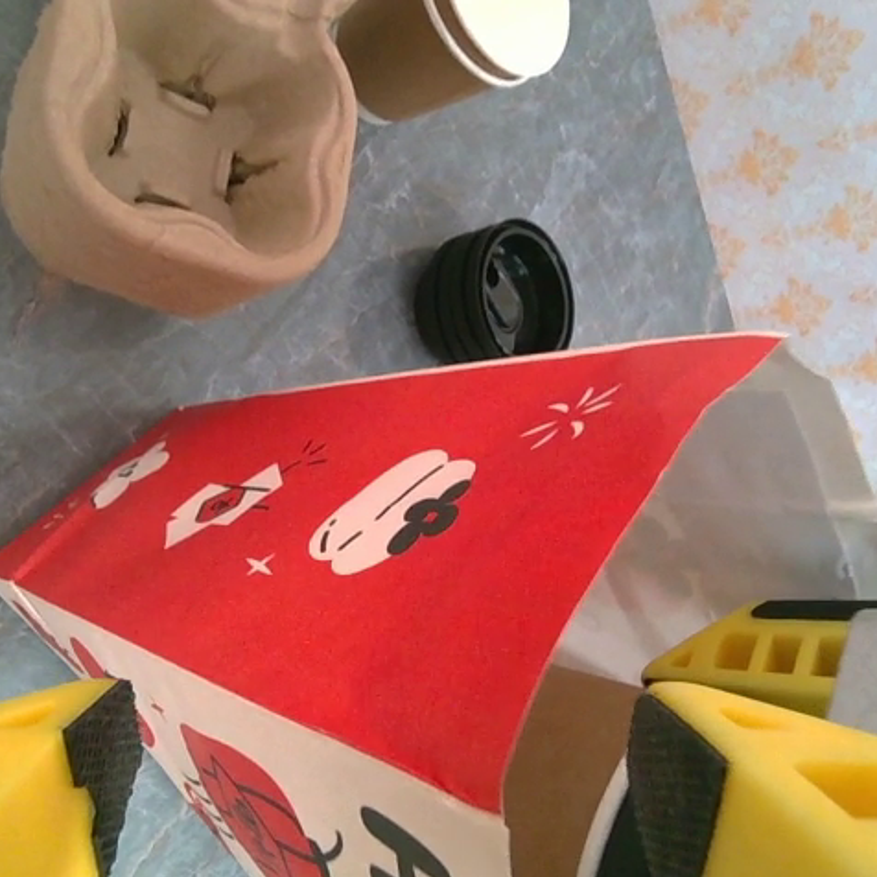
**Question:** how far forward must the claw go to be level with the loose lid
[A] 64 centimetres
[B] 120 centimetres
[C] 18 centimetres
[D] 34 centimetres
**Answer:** D

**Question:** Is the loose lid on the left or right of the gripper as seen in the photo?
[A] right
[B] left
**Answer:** A

